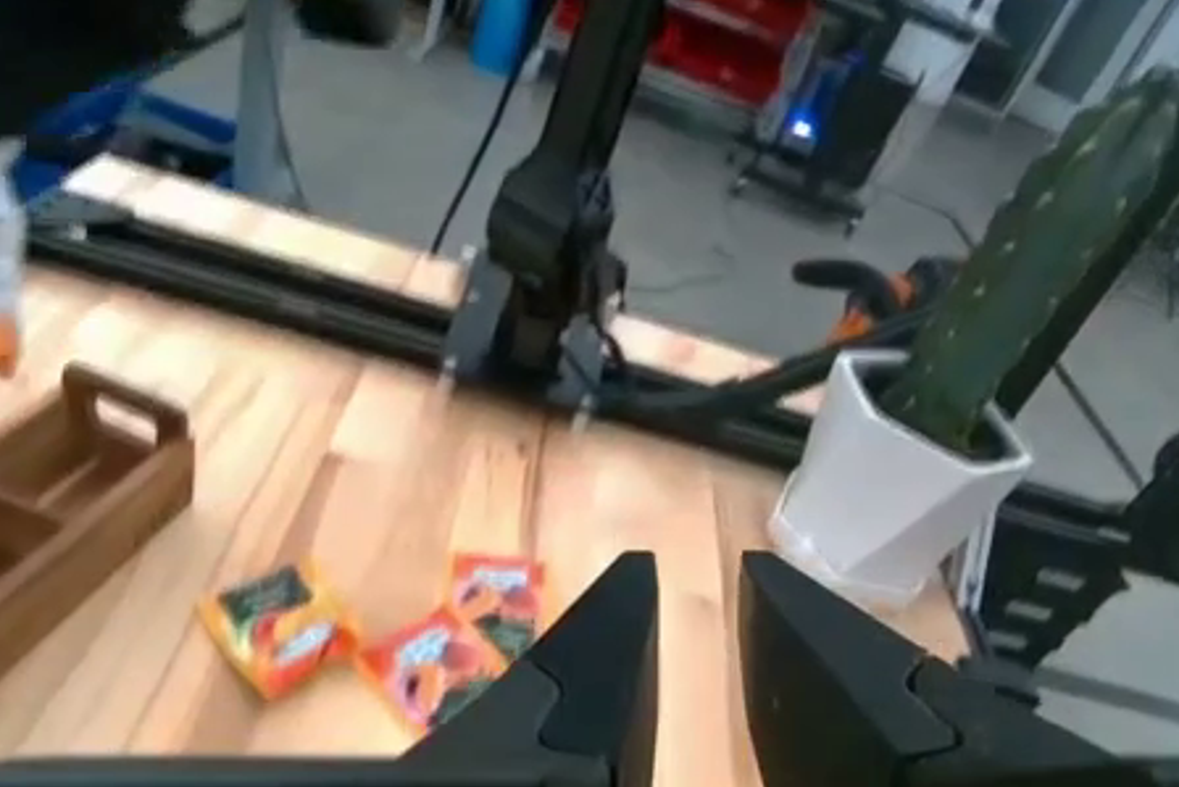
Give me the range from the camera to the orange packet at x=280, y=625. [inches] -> 17
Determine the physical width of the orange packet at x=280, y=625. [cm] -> 6
